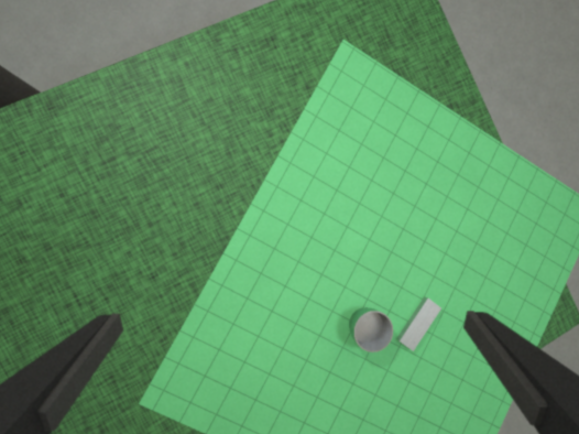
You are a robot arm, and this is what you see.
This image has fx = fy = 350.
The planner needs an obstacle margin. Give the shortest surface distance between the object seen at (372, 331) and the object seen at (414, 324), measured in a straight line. 2.5 centimetres
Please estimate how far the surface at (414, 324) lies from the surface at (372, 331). 5.7 centimetres
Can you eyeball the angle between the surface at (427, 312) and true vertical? 89 deg
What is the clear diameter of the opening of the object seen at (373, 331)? 4.6 centimetres
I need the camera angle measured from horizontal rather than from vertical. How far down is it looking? 82 deg
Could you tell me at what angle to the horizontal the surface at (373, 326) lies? 0 deg
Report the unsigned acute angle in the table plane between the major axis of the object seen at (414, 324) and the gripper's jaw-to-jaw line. 53 deg
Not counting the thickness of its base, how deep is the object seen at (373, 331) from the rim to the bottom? 2.4 centimetres
